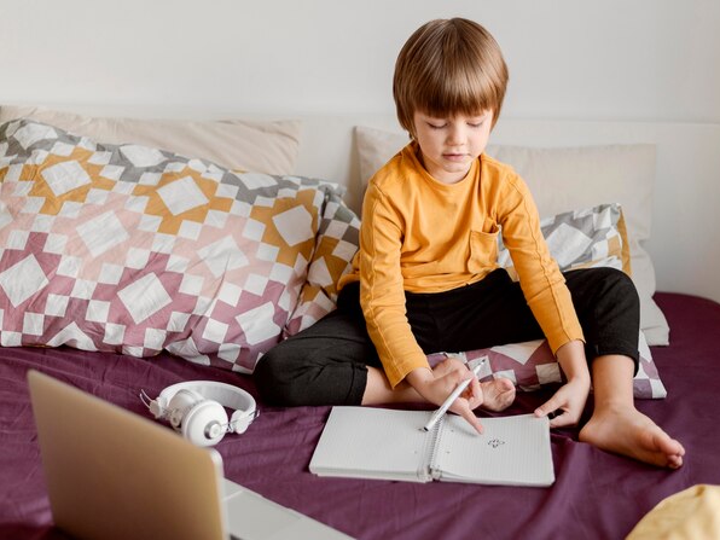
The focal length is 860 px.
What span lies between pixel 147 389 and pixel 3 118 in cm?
90

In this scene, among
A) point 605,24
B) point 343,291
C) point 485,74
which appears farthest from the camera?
point 605,24

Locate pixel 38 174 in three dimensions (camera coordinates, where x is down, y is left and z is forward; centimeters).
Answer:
(-20, 66, 177)

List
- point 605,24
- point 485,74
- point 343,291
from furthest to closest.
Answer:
point 605,24, point 343,291, point 485,74

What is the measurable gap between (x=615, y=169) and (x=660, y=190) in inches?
7.3

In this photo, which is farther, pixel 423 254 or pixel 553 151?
pixel 553 151

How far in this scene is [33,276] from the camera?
1.65 metres

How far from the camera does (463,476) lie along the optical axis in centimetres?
119

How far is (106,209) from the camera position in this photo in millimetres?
1717

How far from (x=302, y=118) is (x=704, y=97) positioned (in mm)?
933

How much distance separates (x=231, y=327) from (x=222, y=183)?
1.10ft

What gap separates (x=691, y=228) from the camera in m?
1.99

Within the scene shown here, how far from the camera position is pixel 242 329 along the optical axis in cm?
160

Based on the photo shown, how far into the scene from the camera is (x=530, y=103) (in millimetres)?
2028

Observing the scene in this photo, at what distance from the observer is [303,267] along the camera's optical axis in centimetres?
171

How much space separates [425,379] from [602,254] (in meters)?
0.52

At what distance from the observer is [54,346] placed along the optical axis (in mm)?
1641

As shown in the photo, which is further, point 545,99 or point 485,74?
point 545,99

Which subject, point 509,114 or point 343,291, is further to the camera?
point 509,114

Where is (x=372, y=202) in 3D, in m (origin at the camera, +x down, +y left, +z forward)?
(-0.12, -0.02, 1.55)

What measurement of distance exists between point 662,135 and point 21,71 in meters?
1.56

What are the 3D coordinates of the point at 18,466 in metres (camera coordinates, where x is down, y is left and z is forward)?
(0.28, 0.49, 1.23)

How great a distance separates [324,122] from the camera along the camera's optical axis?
2.03 meters
